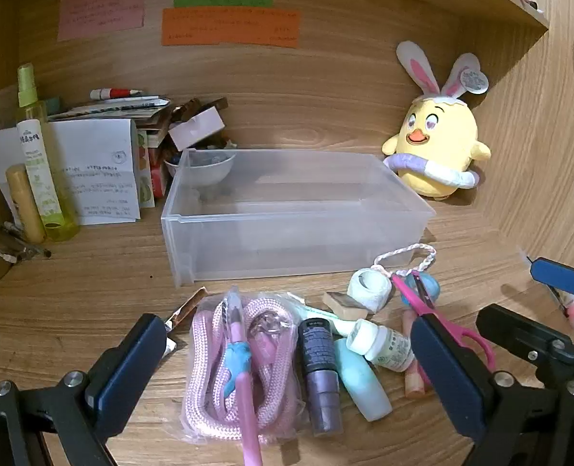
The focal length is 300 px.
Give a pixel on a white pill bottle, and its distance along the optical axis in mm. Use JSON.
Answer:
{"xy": [379, 345], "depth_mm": 192}

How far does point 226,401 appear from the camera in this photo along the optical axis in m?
0.160

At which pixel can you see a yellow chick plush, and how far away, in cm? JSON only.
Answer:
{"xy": [438, 144], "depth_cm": 39.5}

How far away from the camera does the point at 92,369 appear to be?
67 mm

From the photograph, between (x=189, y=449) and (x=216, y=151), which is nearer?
(x=189, y=449)

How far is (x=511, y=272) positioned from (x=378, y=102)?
36.1 centimetres

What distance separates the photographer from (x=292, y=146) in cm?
49.2

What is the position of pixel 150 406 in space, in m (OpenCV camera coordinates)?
(-0.095, 0.120, 0.163)

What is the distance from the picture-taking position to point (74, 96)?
336 millimetres

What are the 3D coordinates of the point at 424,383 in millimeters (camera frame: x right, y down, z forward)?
(105, 115, 186)

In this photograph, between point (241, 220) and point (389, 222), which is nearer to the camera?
point (241, 220)

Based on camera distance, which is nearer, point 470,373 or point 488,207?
point 470,373

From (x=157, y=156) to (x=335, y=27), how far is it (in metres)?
0.338

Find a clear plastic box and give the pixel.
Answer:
[289, 210]

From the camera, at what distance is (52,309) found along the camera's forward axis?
21.1 centimetres

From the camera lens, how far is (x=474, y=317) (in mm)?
253

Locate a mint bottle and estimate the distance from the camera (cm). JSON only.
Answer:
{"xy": [361, 378], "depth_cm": 18.6}

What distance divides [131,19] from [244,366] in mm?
462

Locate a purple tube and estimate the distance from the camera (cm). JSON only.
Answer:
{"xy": [319, 378], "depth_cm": 17.8}

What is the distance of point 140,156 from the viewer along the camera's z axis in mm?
331

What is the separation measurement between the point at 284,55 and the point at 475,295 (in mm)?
426

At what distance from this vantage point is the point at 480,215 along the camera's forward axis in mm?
444
